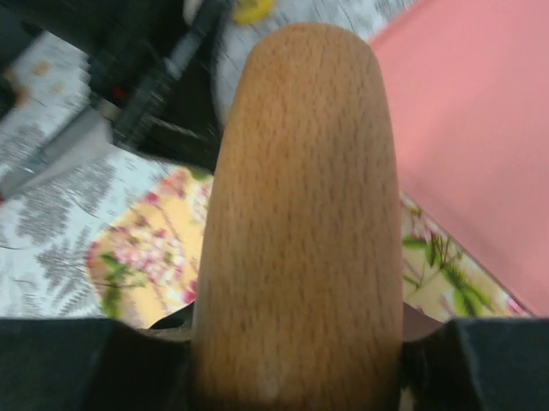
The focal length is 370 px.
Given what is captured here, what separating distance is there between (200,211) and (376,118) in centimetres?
24.5

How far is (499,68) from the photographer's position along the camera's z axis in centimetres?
25.8

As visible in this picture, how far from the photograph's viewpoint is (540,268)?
0.685ft

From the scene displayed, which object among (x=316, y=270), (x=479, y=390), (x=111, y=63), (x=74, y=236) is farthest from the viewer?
(x=74, y=236)

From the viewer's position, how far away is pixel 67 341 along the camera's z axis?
3.3 centimetres

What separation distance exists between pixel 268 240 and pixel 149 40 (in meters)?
0.19

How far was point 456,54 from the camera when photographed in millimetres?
272

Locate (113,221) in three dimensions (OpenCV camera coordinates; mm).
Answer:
(-134, 14, 321)

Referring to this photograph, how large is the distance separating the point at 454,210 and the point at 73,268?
300 millimetres

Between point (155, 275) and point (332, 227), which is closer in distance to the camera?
point (332, 227)

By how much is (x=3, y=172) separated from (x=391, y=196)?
1.419 ft

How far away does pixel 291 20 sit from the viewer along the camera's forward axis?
33.7cm

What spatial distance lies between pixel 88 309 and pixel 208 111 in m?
0.19

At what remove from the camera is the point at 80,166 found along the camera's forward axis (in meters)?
0.35

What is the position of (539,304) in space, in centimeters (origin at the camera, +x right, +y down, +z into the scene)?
(15.4, 5.8, 20.3)

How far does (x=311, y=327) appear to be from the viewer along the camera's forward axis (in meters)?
0.05

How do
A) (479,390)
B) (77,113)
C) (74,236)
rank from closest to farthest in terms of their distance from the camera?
(479,390)
(74,236)
(77,113)

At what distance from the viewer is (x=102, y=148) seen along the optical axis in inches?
13.92

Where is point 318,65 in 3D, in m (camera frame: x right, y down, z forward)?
(0.008, -0.025, 0.065)

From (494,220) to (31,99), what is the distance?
453 millimetres

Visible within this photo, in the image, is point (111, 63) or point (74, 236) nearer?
point (111, 63)

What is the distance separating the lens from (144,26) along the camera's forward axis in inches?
7.73

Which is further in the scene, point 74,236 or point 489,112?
point 74,236
